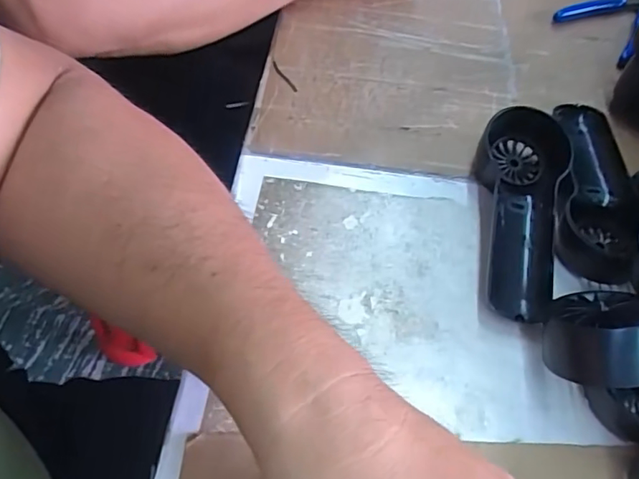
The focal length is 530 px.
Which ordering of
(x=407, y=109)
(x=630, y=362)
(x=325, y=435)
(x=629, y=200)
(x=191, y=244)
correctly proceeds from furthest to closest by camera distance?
1. (x=407, y=109)
2. (x=629, y=200)
3. (x=630, y=362)
4. (x=191, y=244)
5. (x=325, y=435)

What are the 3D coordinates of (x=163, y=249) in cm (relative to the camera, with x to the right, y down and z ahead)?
(-6.3, 0.4, 22.1)

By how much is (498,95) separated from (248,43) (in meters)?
0.283

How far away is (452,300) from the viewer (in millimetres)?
326

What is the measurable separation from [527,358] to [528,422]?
0.125ft

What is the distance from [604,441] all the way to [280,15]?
0.398 meters

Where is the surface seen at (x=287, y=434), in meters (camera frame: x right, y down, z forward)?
(-0.011, 0.065, 0.178)

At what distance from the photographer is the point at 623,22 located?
481mm

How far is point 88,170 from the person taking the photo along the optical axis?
242 millimetres

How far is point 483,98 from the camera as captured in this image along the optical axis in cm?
42.0

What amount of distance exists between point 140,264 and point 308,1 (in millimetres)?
337

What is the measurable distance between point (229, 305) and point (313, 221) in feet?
0.504

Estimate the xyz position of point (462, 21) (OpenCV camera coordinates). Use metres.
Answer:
(0.130, -0.199, 0.479)

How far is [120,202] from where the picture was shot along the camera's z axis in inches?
9.27

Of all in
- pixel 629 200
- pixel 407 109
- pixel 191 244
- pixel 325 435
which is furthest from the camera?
pixel 407 109

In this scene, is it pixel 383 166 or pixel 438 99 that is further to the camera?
pixel 438 99

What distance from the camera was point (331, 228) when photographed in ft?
1.155

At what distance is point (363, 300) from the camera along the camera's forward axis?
0.323 meters

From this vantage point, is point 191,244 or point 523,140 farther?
point 523,140

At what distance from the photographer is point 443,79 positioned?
1.404 ft

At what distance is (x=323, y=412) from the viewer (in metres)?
0.180

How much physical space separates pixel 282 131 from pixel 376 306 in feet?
0.501
